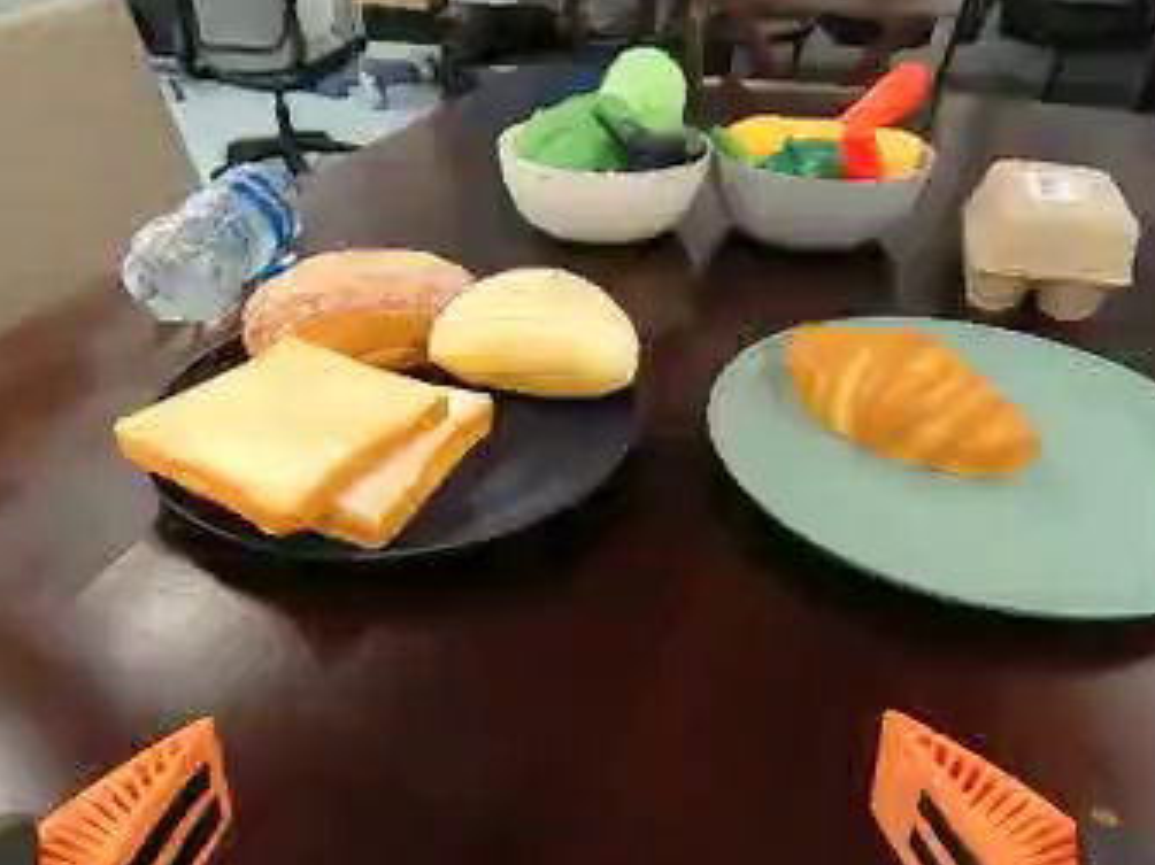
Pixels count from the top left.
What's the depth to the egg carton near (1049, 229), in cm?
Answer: 51.6cm
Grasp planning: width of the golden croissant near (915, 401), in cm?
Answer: 6.7cm
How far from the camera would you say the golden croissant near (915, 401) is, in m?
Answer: 0.405m
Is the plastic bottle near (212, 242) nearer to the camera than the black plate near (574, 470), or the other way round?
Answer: the black plate
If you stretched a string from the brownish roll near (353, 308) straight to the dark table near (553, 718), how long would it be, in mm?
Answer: 271mm
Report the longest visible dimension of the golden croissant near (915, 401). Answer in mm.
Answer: 129mm
